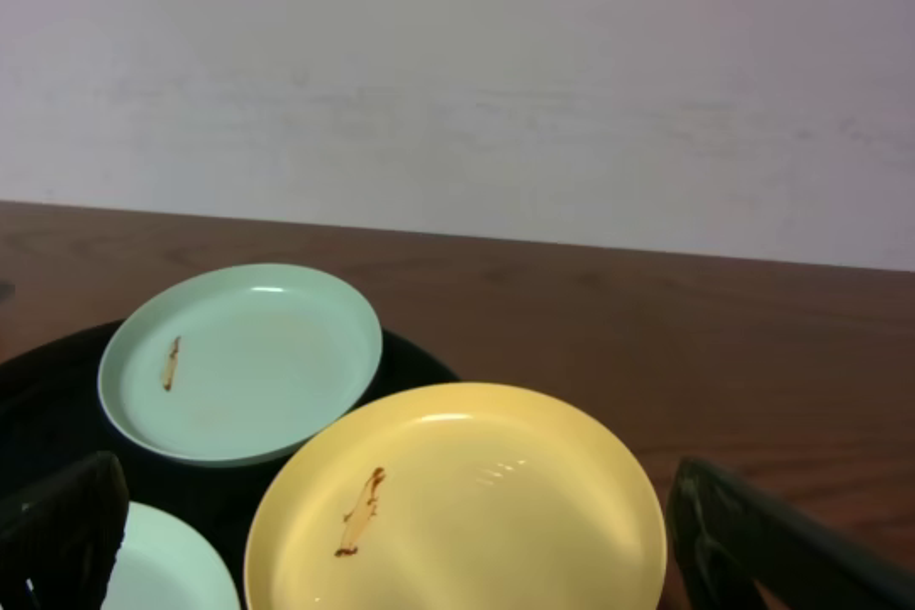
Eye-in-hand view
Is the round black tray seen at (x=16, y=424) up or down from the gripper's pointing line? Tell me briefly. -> Shift down.
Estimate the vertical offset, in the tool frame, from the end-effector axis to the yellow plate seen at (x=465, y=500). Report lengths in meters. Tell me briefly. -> Move the gripper 0.140 meters down.
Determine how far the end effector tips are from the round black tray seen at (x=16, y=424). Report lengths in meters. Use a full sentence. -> The Euclidean distance from the gripper fingertips to the round black tray seen at (x=16, y=424) is 0.349 meters.
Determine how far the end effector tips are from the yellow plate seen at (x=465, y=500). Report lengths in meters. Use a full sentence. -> The Euclidean distance from the gripper fingertips to the yellow plate seen at (x=465, y=500) is 0.204 meters.
